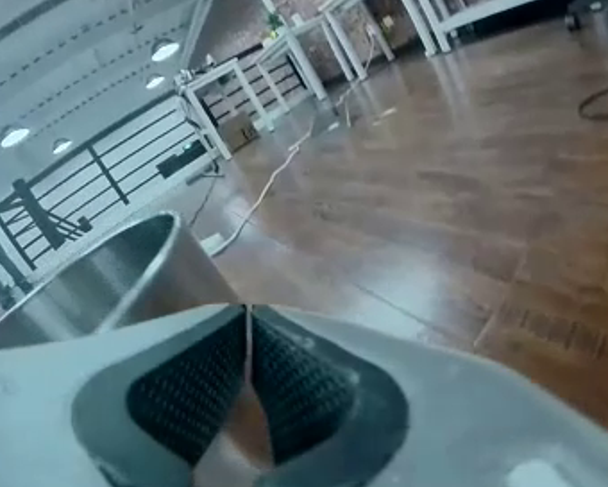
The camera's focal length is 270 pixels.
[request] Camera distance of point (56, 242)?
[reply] The estimated depth of point (56, 242) from the camera is 2.79 m.
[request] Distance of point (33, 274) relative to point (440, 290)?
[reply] Measured in 3D, the distance from point (440, 290) to point (33, 274) is 3.60 m.
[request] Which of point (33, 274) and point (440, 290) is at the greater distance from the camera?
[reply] Of point (33, 274) and point (440, 290), the more distant from the viewpoint is point (33, 274).
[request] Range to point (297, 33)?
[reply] Seen from the camera, point (297, 33) lies at a depth of 2.07 m.
